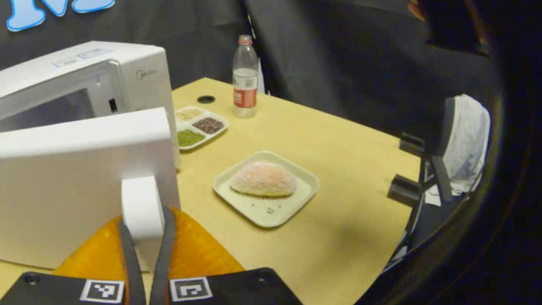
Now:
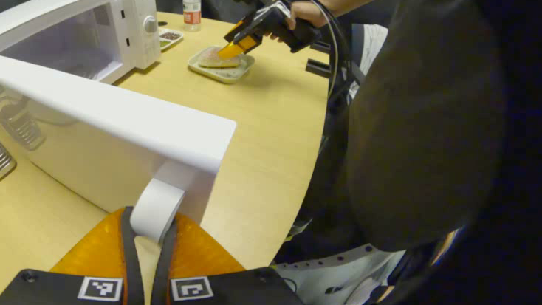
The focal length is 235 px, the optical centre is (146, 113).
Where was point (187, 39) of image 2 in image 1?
[232, 132]
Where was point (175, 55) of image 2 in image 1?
[204, 161]
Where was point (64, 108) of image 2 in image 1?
moved
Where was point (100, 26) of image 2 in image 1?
[84, 113]
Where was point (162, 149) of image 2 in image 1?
moved
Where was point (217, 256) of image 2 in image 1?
on the gripper
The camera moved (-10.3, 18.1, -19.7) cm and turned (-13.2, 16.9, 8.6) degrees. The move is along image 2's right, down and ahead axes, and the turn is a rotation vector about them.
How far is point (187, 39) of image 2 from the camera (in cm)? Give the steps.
Match in image 1: (232, 132)
Lens distortion: too large to triangulate
Depth ≈ 80.8 cm
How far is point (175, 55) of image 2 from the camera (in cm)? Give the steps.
Match in image 1: (204, 161)
Lens distortion: too large to triangulate
Depth ≈ 71.6 cm
